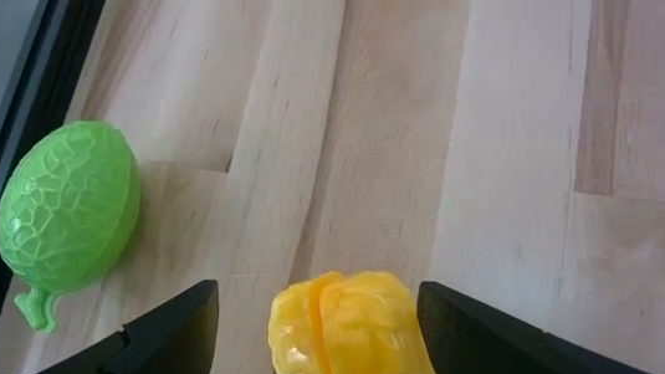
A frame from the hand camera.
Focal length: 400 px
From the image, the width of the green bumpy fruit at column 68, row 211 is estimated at 6.1 centimeters.
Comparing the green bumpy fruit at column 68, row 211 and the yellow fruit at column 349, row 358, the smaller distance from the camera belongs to the yellow fruit.
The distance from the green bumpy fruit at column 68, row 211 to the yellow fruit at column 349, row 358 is 10.7 centimeters.
